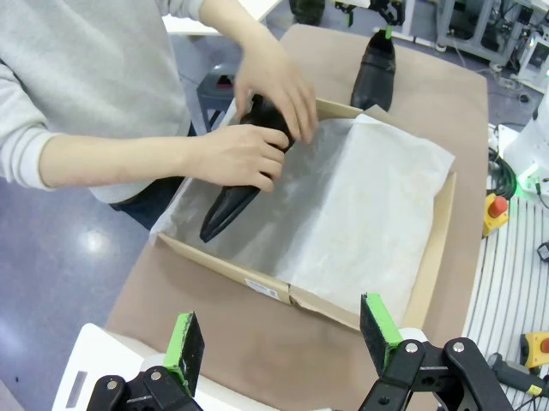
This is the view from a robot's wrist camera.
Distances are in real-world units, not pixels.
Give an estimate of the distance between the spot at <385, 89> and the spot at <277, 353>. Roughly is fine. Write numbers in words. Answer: fifty-two centimetres
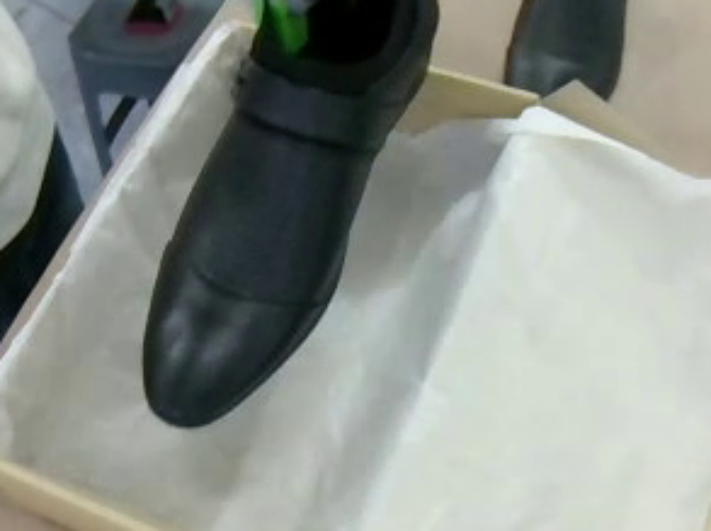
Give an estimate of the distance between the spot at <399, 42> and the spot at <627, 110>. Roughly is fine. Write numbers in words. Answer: thirty-three centimetres
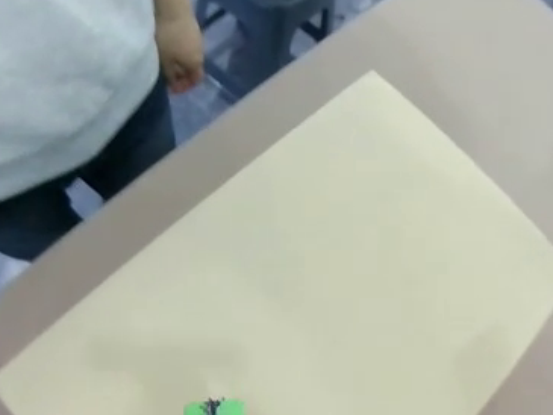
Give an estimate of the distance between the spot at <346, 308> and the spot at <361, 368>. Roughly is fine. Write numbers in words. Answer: four centimetres
